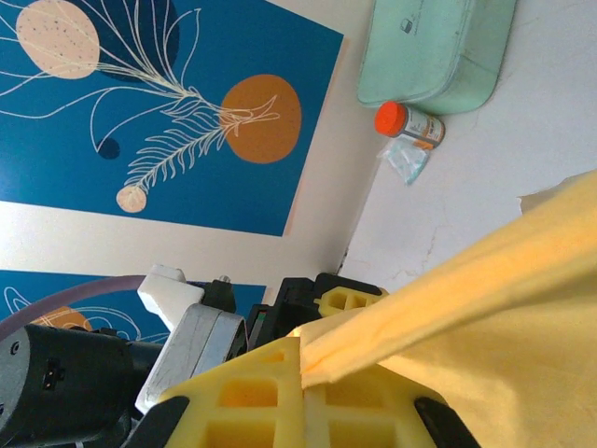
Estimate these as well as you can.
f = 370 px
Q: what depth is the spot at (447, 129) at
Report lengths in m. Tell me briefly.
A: Relative to the camera, the spot at (447, 129) sits at a depth of 0.597 m.
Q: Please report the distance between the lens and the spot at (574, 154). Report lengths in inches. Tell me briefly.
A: Measured from the camera, the spot at (574, 154) is 16.7 in away.
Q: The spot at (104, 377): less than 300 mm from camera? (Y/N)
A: Y
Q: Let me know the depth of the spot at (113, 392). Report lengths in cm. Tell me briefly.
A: The spot at (113, 392) appears at a camera distance of 19.1 cm.
